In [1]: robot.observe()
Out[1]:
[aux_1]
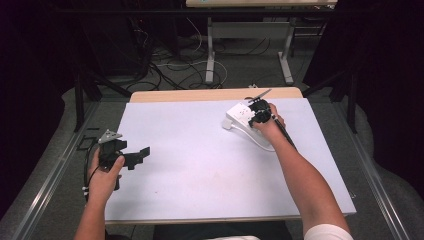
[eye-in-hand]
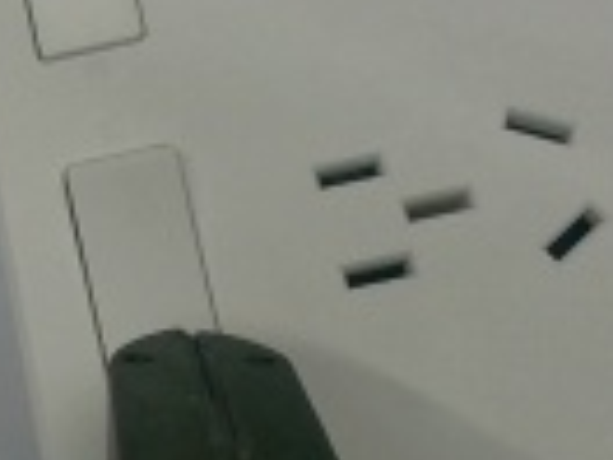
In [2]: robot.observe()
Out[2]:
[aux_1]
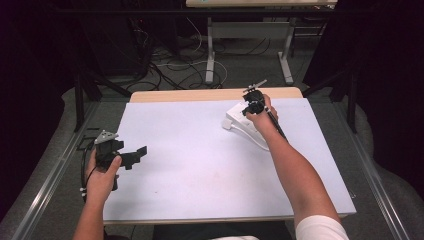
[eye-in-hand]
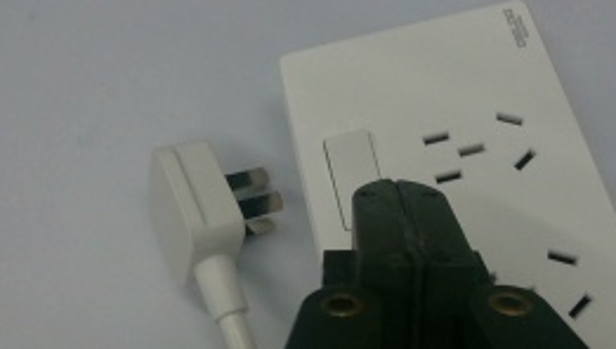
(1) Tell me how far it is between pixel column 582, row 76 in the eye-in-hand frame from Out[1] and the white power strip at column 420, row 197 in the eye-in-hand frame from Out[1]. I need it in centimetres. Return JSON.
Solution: {"result_cm": 2.5}
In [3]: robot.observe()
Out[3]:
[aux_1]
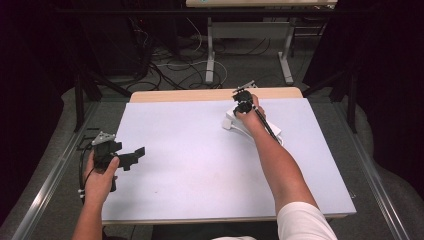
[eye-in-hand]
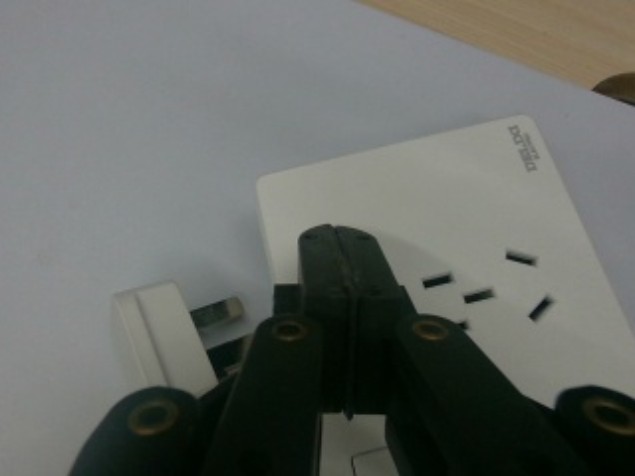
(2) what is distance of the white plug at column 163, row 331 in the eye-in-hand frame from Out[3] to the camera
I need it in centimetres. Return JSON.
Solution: {"result_cm": 10.1}
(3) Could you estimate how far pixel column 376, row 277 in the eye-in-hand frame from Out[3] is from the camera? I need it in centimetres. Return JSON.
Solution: {"result_cm": 7.8}
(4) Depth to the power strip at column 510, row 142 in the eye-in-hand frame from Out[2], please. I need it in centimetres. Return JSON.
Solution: {"result_cm": 14.6}
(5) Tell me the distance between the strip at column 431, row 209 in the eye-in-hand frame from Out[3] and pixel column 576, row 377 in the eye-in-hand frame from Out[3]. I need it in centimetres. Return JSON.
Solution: {"result_cm": 5.3}
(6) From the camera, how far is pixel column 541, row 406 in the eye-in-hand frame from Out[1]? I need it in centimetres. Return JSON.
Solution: {"result_cm": 11.6}
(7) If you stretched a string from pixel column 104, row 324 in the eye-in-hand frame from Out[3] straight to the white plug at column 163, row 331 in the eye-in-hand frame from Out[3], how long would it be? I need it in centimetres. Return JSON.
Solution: {"result_cm": 4.7}
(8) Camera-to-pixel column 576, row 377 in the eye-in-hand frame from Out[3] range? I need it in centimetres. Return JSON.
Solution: {"result_cm": 10.5}
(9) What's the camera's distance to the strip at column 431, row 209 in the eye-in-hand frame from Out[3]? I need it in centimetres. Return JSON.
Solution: {"result_cm": 11.9}
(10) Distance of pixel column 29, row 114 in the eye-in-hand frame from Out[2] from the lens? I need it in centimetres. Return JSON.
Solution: {"result_cm": 20.3}
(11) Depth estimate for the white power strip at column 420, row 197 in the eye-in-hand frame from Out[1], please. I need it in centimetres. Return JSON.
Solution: {"result_cm": 12.2}
